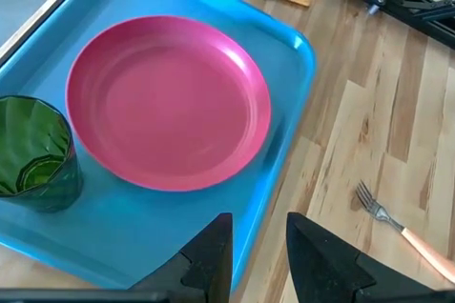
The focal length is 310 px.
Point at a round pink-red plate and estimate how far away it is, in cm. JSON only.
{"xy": [170, 103], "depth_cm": 41.1}
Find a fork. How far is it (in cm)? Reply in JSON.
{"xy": [444, 265], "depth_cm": 43.6}
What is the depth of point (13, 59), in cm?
36.5
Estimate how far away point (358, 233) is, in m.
0.43
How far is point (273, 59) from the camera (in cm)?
49.1
